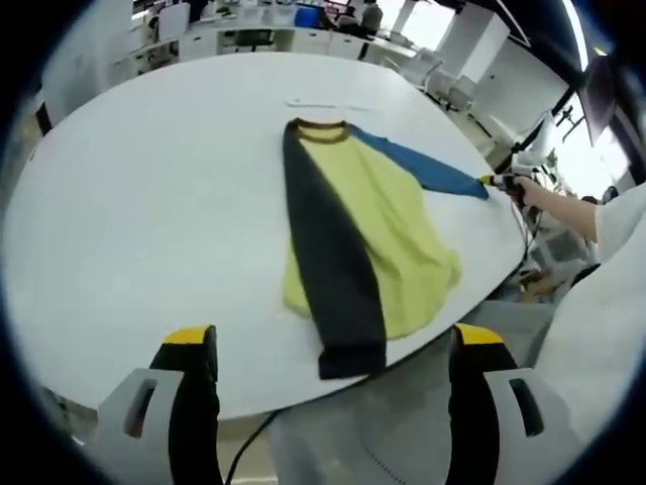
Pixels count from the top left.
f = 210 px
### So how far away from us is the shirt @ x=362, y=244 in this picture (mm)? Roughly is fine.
301 millimeters

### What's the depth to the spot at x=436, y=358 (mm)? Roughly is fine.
267 millimeters

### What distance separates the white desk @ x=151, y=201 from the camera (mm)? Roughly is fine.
254 millimeters

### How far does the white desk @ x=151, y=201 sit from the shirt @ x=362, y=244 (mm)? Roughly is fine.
347 millimeters

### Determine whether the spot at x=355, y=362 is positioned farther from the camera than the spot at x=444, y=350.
No

